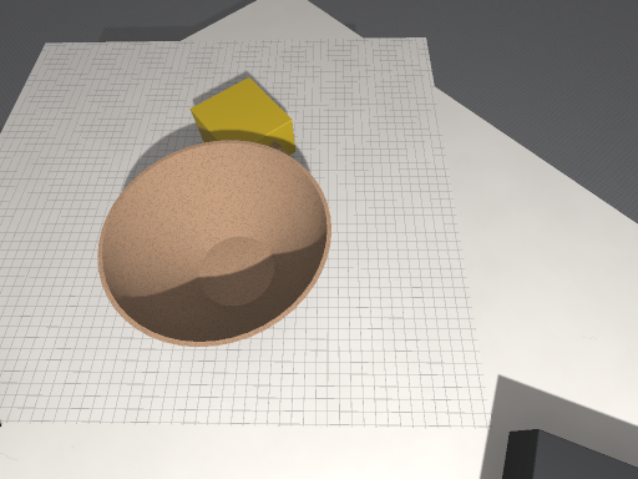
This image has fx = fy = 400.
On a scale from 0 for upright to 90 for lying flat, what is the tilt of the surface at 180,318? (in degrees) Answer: 34 degrees.
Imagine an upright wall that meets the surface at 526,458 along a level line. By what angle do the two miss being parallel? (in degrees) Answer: 0 degrees.
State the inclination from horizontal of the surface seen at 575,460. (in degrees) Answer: 0 degrees.
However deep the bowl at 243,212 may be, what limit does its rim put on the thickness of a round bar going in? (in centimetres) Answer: 16.1 cm.
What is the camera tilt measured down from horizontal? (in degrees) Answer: 62 degrees.
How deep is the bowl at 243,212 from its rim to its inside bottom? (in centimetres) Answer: 7.3 cm.
